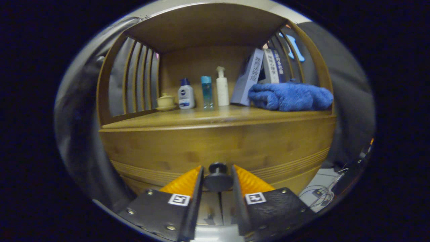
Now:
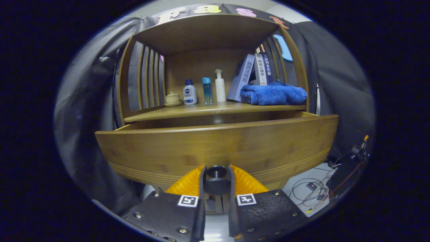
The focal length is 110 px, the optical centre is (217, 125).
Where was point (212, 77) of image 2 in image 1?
[213, 75]
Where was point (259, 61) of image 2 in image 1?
[269, 57]
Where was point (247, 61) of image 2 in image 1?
[255, 57]
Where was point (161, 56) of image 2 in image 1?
[156, 54]
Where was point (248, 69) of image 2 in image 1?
[256, 65]
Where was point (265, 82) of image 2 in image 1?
[277, 82]
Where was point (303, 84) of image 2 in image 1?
[327, 84]
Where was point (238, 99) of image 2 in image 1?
[245, 103]
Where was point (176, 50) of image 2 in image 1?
[172, 47]
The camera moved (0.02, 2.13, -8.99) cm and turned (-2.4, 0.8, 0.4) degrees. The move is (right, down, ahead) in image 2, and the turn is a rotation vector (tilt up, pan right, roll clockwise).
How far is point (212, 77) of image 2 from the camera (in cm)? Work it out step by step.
In image 1: (213, 75)
Lens distortion: too large to triangulate
Depth ≈ 53.8 cm
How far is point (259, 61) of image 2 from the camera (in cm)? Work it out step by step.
In image 1: (269, 57)
Lens distortion: too large to triangulate
Depth ≈ 36.0 cm
